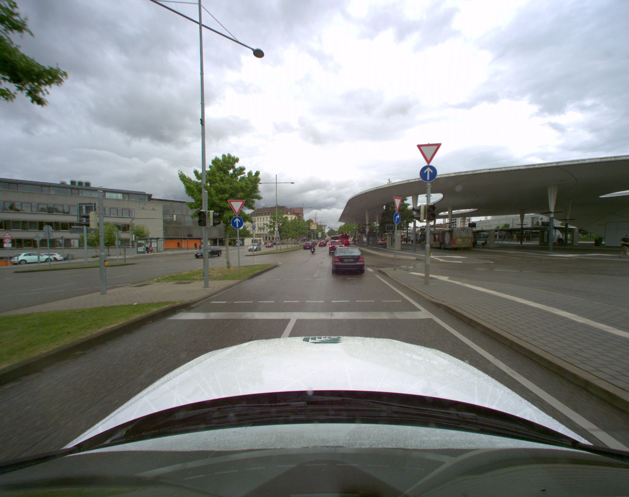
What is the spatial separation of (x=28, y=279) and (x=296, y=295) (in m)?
16.3

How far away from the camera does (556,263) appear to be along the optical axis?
1387 cm

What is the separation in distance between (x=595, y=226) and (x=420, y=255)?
4444 centimetres

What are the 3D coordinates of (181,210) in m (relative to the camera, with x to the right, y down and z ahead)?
(-40.48, -10.81, 69.35)

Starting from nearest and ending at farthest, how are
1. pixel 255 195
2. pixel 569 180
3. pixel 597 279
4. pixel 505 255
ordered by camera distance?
1. pixel 597 279
2. pixel 255 195
3. pixel 505 255
4. pixel 569 180

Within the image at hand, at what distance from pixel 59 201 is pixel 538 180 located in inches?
2928

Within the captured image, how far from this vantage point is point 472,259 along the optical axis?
1691cm

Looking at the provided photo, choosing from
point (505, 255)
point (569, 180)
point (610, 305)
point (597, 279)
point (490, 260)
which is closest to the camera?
point (610, 305)

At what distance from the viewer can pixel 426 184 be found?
836 cm

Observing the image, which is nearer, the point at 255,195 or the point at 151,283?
the point at 151,283

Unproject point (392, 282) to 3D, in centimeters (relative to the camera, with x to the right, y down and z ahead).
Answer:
(282, 134, 898)

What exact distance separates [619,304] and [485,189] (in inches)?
1029

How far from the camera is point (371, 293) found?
7.18 metres

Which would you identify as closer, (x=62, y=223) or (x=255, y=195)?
(x=255, y=195)

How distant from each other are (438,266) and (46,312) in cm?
1578

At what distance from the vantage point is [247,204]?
1368 cm

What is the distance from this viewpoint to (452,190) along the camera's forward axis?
2775cm

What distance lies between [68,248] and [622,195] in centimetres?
9252

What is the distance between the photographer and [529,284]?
8.06 metres

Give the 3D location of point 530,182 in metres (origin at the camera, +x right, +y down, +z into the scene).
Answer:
(21.16, -6.43, 23.57)

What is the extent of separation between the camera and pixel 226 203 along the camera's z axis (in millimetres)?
12882

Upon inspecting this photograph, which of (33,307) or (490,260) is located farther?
(490,260)

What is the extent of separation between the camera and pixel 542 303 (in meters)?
5.11
